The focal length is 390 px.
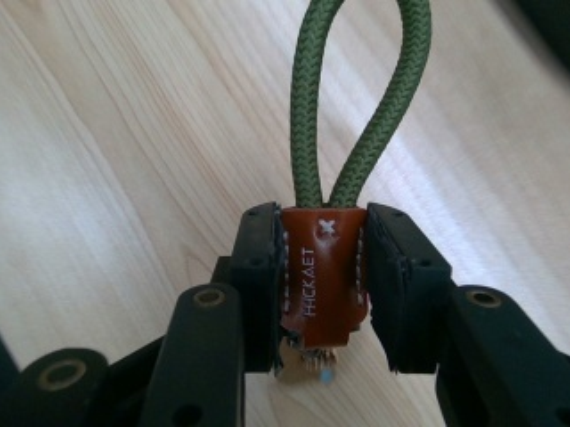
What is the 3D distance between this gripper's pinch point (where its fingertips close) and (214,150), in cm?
8.8

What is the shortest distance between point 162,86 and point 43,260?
0.333 feet

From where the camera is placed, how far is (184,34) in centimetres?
18.3

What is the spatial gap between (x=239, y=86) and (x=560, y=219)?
155 mm

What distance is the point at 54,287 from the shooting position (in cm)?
18.6

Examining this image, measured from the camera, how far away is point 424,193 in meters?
0.172

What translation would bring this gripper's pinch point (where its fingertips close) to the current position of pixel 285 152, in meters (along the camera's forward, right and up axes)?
(0.065, -0.010, 0.035)

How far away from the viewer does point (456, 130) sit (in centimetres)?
17.1

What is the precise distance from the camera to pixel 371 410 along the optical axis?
0.172 metres

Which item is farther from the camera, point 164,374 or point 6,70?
point 6,70

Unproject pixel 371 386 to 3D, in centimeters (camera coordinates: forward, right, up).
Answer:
(17.2, 3.9, -7.8)

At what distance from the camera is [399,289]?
74 mm

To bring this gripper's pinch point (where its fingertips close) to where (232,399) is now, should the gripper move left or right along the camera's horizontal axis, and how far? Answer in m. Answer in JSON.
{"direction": "left", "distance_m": 0.017}

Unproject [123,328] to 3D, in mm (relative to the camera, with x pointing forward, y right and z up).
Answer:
(182, -76, -54)

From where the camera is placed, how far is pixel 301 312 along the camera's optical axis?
3.59 inches

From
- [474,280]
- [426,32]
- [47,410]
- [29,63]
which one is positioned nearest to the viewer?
[47,410]

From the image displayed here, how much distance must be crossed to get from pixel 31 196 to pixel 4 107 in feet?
0.152

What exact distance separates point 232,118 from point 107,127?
6.1cm

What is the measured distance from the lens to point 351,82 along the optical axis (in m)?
0.176

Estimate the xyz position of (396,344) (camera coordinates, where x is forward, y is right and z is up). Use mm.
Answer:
(77, 22, -26)

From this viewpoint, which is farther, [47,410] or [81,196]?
[81,196]

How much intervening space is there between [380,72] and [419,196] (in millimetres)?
59

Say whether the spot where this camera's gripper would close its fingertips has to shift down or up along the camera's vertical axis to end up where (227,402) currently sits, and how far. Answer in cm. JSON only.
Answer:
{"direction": "down", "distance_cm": 1.7}

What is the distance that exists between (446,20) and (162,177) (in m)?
0.148

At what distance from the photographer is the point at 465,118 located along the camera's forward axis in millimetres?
171

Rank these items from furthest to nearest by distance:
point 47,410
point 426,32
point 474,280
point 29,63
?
1. point 29,63
2. point 474,280
3. point 426,32
4. point 47,410

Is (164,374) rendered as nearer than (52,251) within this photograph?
Yes
